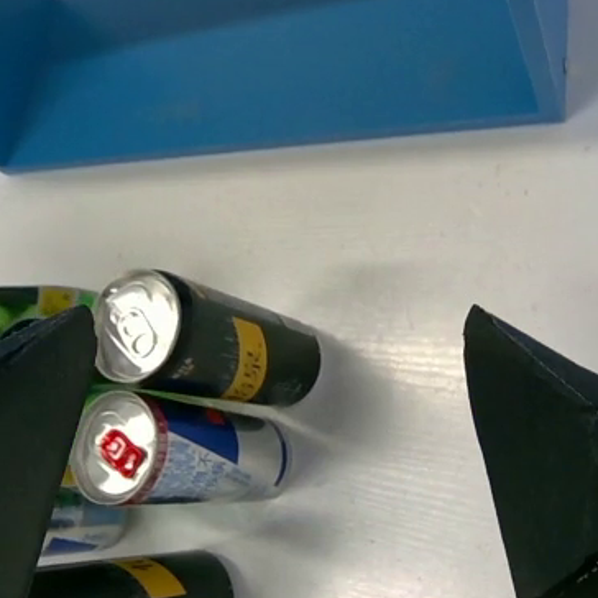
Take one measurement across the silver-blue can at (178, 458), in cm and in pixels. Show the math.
Real span ≈ 4.6 cm
Endpoints: (169, 503), (189, 406)
Apparent span = √((189 - 169)² + (503 - 406)²) = 99 px
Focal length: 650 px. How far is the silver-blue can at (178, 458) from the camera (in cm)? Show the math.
Distance = focal length · real span / apparent span = 650 · 4.6 / 99 = 30.2 cm
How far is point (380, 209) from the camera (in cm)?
42.5
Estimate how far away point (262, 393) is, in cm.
36.0
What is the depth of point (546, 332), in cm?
35.3
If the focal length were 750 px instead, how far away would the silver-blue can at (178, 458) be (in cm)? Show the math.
Distance = focal length · real span / apparent span = 750 · 4.6 / 99 = 34.8 cm
